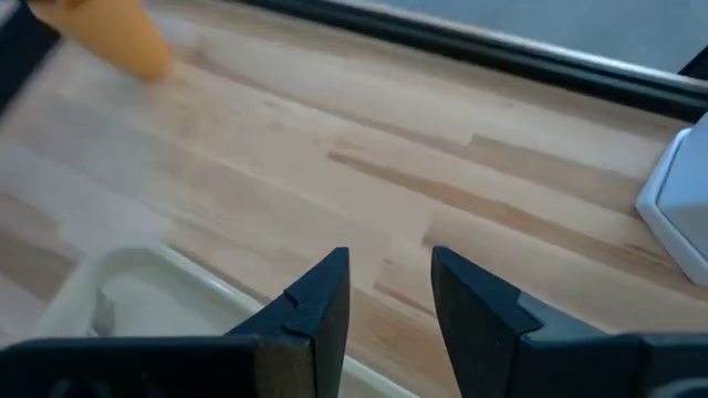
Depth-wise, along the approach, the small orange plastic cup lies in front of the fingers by 28 cm.
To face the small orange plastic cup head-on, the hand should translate 25 cm left and 9 cm up.
